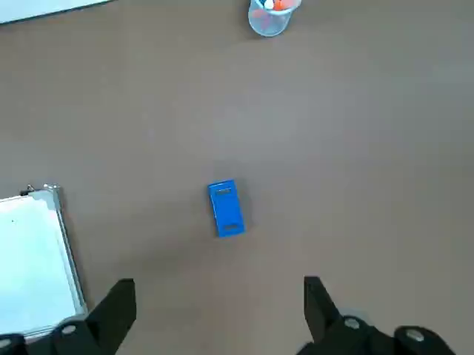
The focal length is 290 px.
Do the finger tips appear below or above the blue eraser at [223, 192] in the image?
Below
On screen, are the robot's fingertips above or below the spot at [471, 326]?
Above
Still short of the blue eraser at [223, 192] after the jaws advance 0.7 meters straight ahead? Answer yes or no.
No
